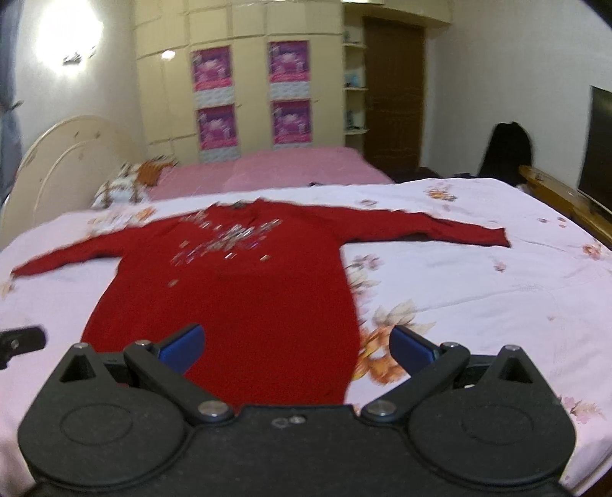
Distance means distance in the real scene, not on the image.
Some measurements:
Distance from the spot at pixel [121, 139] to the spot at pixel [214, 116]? 0.96 m
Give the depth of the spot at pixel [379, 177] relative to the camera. 1.57 m
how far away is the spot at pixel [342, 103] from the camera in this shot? 2.55 m
